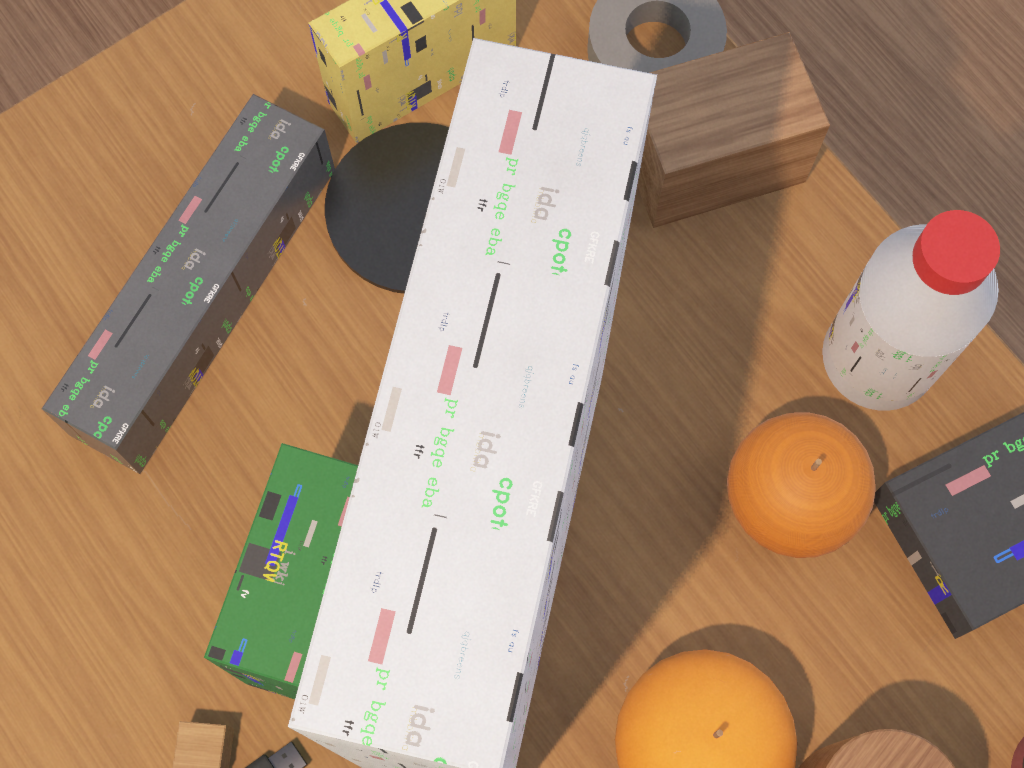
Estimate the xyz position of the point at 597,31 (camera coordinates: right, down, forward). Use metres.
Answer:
(0.042, -0.172, 0.707)

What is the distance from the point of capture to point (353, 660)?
359 millimetres

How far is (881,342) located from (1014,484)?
0.093 metres

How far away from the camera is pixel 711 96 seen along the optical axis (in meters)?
0.650

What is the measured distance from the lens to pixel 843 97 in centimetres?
163.3

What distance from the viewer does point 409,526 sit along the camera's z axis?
370 mm

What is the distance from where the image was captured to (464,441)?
37.6 centimetres

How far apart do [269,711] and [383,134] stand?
278 mm

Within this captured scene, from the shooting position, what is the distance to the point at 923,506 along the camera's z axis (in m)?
0.624

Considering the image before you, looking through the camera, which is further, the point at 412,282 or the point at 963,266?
the point at 963,266

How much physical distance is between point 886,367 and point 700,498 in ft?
0.334

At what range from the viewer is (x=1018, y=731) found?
622 mm

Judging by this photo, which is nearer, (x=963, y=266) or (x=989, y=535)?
(x=963, y=266)

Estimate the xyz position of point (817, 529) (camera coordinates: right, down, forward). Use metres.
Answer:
(0.126, 0.060, 0.600)

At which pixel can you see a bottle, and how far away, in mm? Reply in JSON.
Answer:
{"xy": [913, 310], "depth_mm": 574}

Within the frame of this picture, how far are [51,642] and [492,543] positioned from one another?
1.114 ft

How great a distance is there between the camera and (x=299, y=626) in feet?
1.784

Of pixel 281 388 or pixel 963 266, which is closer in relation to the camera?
pixel 963 266
